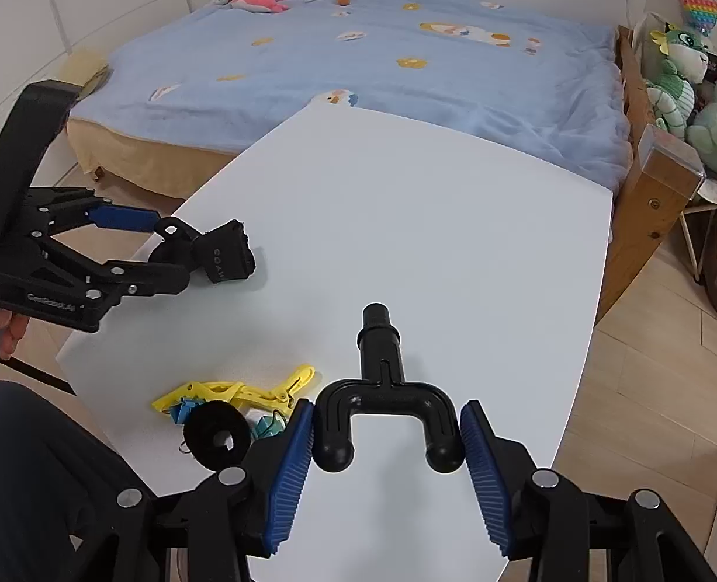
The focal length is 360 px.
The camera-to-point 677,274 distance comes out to 29.6 in.
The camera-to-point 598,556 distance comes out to 16.5 in.
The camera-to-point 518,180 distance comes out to 10.8 in.
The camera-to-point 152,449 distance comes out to 6.9 in.
